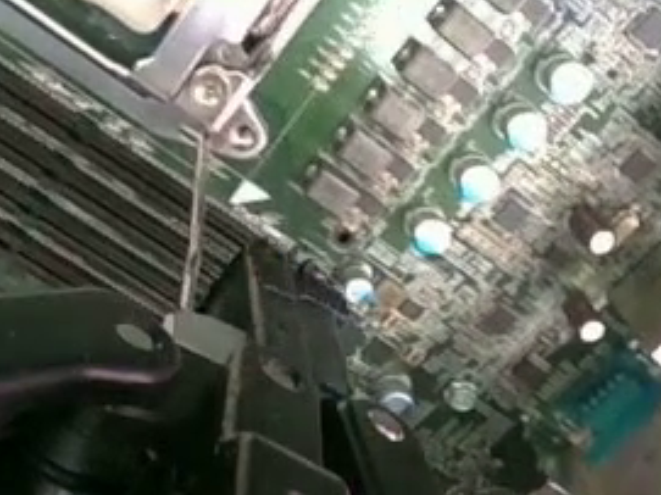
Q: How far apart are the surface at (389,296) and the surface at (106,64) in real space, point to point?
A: 8.1 centimetres
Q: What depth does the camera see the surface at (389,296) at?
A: 22.5 centimetres
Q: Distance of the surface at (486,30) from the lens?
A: 19.8 centimetres
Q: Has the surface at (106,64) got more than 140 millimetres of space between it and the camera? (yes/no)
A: Yes
